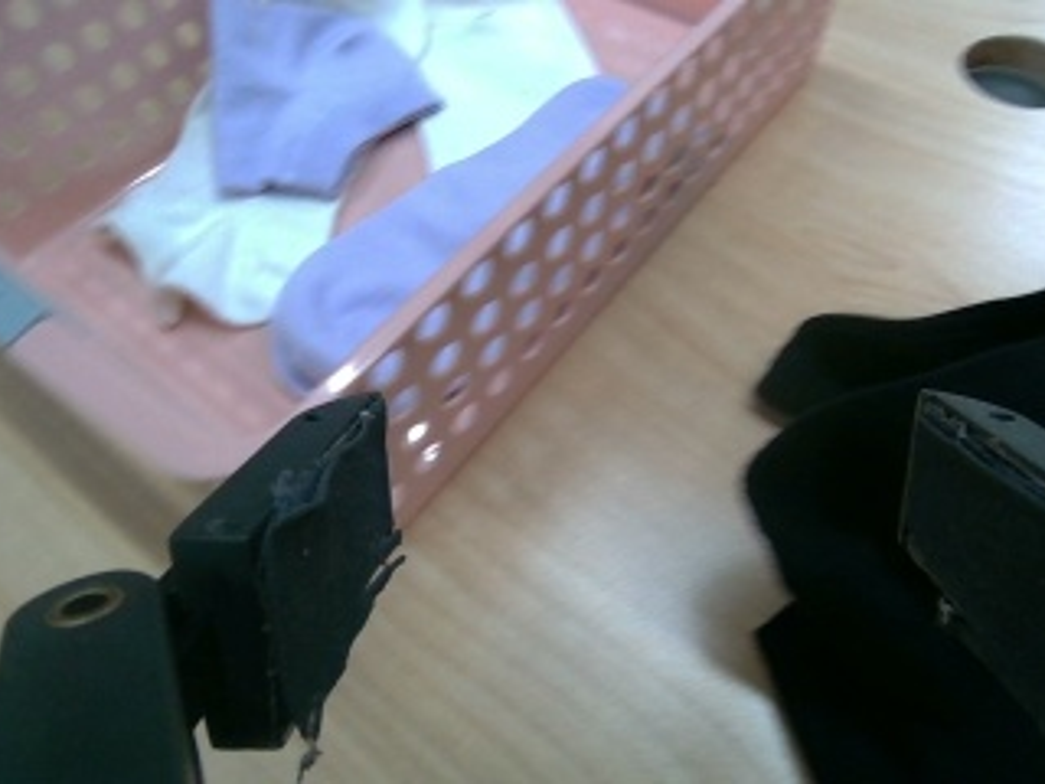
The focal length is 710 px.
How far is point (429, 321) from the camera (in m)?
0.156
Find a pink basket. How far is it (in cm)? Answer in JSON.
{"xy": [47, 86], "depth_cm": 24.3}
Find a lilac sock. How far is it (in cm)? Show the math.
Position in the image: (321, 89)
Edge pixels: (213, 99), (435, 99)
Size in pixels = 435 - 213 = 222 px
Physical size ≈ 8.4 cm
Distance from the camera = focal length × physical size / size in pixels = 710 × 8.4 / 222 = 26.9 cm
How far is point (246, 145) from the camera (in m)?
0.270
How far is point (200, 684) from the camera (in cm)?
6.4
